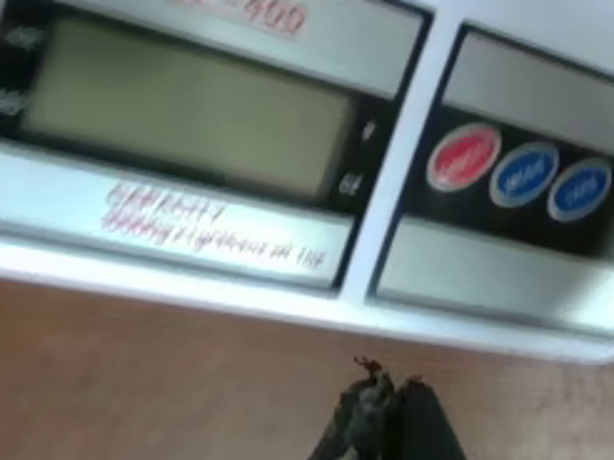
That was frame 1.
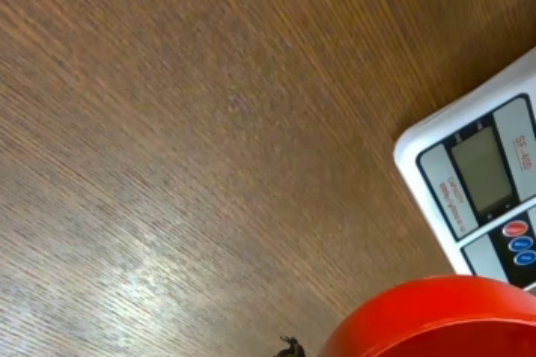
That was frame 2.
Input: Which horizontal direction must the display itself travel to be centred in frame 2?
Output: Left.
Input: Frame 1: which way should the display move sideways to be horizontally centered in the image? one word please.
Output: Right.
